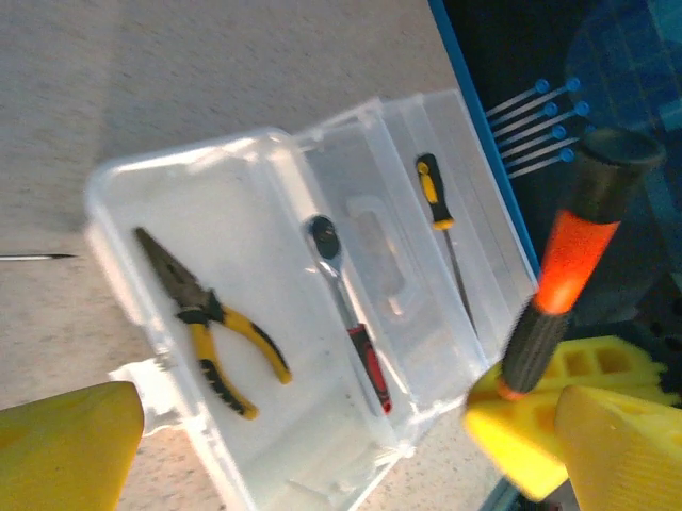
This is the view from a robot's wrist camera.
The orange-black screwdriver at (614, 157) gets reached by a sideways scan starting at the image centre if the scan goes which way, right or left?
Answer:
right
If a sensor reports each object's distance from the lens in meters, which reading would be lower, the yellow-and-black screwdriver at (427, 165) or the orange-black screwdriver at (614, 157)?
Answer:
the orange-black screwdriver
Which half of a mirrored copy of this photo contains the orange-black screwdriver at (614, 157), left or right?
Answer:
left
